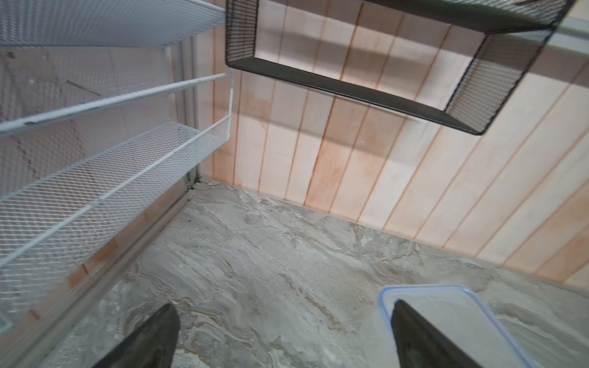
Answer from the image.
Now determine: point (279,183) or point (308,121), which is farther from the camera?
point (279,183)
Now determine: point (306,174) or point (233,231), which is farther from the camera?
point (306,174)
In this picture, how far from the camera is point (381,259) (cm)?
41.8 centimetres
